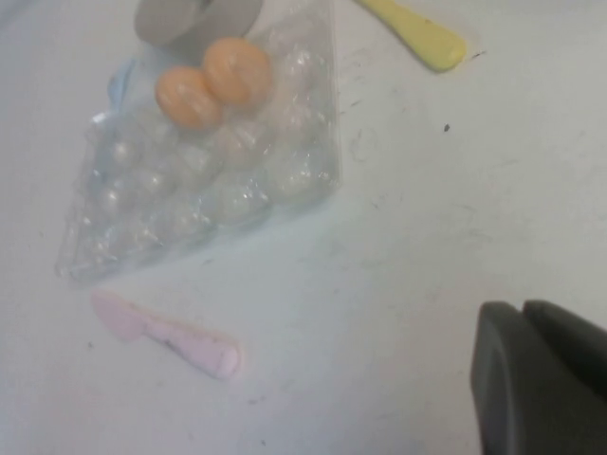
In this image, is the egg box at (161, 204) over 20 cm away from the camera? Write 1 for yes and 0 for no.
1

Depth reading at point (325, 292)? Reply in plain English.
It's roughly 33.0 cm from the lens.

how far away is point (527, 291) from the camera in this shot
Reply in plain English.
Roughly 26.2 cm from the viewpoint.

